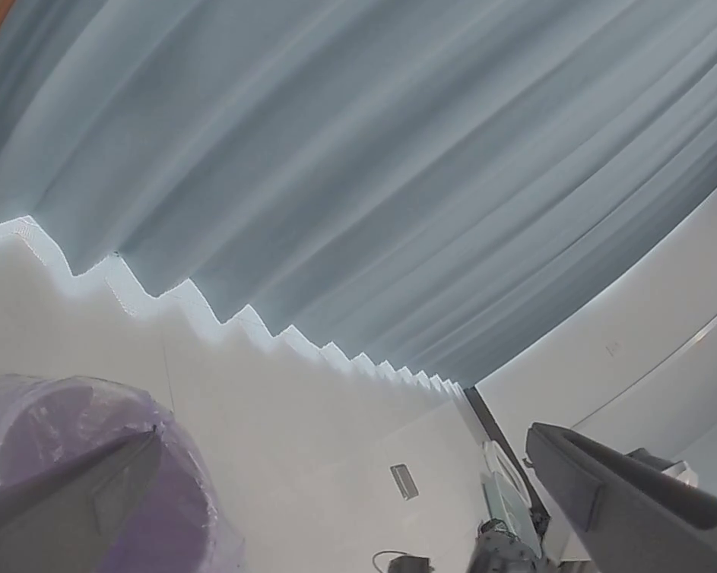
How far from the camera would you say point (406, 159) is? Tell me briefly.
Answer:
About 76.6 cm.
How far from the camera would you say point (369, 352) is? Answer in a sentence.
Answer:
It's about 148.6 cm away.
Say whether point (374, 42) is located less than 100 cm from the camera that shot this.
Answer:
Yes
